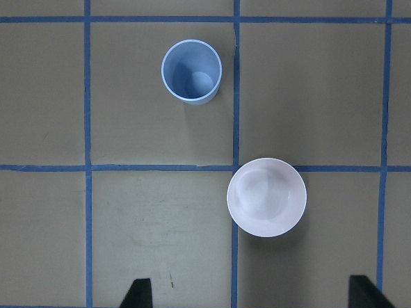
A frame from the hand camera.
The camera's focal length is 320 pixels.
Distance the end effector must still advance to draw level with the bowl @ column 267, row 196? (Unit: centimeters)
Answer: 36.5 cm
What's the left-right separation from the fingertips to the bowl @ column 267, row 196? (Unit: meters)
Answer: 0.058 m right
